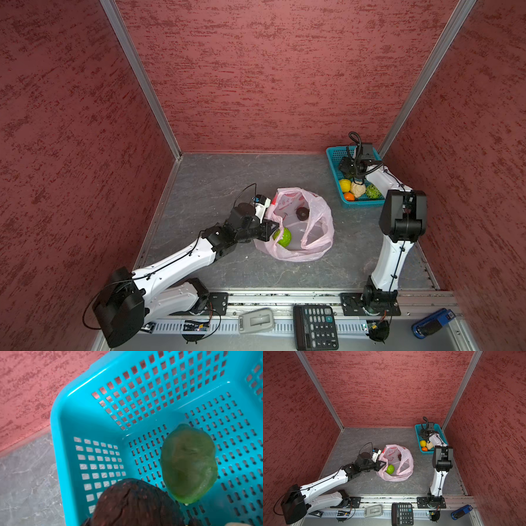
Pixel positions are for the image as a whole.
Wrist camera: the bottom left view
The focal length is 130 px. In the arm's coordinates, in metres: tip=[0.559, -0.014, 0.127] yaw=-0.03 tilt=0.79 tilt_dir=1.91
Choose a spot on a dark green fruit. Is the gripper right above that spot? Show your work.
Dark green fruit: pixel (189, 462)
Going straight down, the gripper lands at: (137, 525)
Gap right in the picture ~ 0.040 m
Gap up in the picture ~ 0.047 m
Picture right, in the arm's axes = (cos(yaw), sin(yaw)) = (cos(-0.03), sin(-0.03)) = (1.000, -0.030)
Picture up, in the arm's axes = (-sin(yaw), cos(yaw)) = (0.030, 1.000)
Move = gap right * picture right + gap up * picture up = 0.040 * (1.000, -0.030) + 0.047 * (0.030, 1.000) = (0.041, 0.046) m
New position = tip + move = (0.559, -0.014) + (0.041, 0.046) = (0.600, 0.032) m
Distance to move = sqrt(0.041**2 + 0.046**2) = 0.062 m
Lined up (within 0.02 m)? 0.062 >= 0.02, so no
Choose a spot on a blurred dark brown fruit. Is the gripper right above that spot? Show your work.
Blurred dark brown fruit: pixel (136, 519)
Going straight down, the gripper lands at: (137, 525)
Gap right in the picture ~ 0.009 m
Gap up in the picture ~ 0.009 m
Picture right, in the arm's axes = (cos(yaw), sin(yaw)) = (cos(-0.03), sin(-0.03)) = (1.000, -0.030)
Picture up, in the arm's axes = (-sin(yaw), cos(yaw)) = (0.030, 1.000)
Move = gap right * picture right + gap up * picture up = 0.009 * (1.000, -0.030) + 0.009 * (0.030, 1.000) = (0.009, 0.009) m
New position = tip + move = (0.559, -0.014) + (0.009, 0.009) = (0.568, -0.005) m
Distance to move = sqrt(0.009**2 + 0.009**2) = 0.013 m
Lined up (within 0.02 m)? 0.013 < 0.02, so yes
